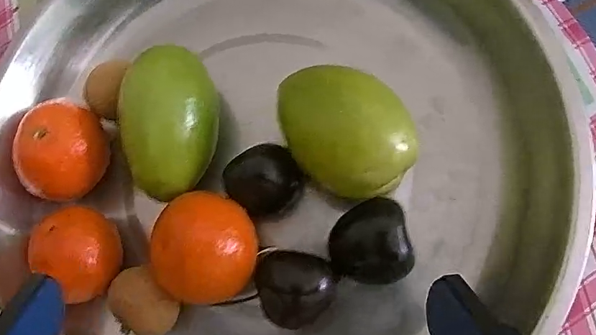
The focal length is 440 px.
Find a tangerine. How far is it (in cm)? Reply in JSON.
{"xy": [202, 241], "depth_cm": 13.0}
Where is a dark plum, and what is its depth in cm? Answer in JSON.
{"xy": [370, 248], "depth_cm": 13.0}
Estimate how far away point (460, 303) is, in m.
0.087
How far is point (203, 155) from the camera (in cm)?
15.1
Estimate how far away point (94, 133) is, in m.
0.161
